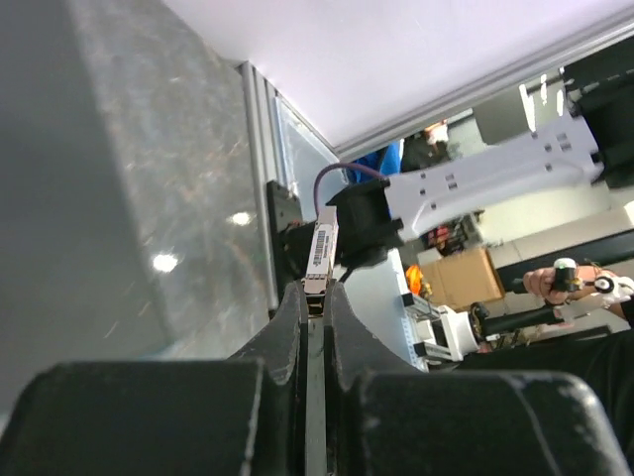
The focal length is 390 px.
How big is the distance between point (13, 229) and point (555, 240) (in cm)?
402.5

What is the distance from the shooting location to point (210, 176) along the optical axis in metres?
0.411

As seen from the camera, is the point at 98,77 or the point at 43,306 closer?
the point at 43,306

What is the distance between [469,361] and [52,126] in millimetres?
993

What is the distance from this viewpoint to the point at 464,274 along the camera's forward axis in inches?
139.17

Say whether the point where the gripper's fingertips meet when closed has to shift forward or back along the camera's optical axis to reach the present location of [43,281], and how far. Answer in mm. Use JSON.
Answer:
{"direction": "forward", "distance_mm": 38}

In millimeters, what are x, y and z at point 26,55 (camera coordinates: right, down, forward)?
(-170, -106, 220)

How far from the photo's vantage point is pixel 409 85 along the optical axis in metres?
0.695

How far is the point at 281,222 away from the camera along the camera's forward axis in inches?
19.36

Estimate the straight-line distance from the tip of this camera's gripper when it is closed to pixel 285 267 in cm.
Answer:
31.6

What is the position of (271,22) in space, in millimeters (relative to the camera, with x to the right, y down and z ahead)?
(-71, -304, 539)

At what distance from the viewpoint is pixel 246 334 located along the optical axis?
0.375m

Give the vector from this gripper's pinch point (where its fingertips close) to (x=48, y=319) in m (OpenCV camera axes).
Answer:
(-0.130, 0.020, 0.034)

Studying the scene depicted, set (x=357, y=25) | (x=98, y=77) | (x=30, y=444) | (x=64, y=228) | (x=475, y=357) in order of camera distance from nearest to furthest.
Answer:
(x=30, y=444), (x=64, y=228), (x=98, y=77), (x=357, y=25), (x=475, y=357)

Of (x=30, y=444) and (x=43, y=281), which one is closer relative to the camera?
(x=30, y=444)

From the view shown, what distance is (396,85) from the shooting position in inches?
27.21

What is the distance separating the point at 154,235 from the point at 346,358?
0.912ft

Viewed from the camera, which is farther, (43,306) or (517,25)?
(517,25)

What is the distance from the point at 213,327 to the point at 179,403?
12.75 inches

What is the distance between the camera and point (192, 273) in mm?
338

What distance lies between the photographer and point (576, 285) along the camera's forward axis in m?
0.899

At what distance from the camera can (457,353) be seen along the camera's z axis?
102.0 cm

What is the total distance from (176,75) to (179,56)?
0.035 meters

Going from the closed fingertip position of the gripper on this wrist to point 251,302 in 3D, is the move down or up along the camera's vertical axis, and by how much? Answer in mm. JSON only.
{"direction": "down", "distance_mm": 47}

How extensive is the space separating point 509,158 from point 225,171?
0.297 m

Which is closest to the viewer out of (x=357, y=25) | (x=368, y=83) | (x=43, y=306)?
(x=43, y=306)

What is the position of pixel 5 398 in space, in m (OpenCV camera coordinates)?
(-0.132, 0.066, 0.160)
